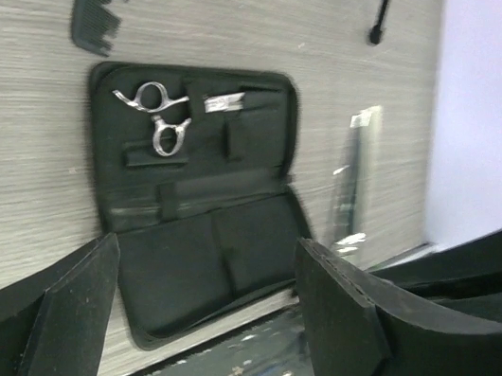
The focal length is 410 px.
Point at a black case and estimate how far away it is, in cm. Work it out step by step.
Location: (199, 207)
Edge pixels: (189, 67), (213, 318)
Span in the image = √((213 - 189)² + (318 - 67)²) = 252 px
Actual span ≈ 20.6 cm
Depth = focal length · actual span / span in the image = 410 · 20.6 / 252 = 33.5 cm
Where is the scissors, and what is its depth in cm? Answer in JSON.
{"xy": [224, 103], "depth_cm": 35.3}
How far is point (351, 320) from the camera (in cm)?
9.3
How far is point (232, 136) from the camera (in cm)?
36.8
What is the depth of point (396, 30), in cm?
56.3
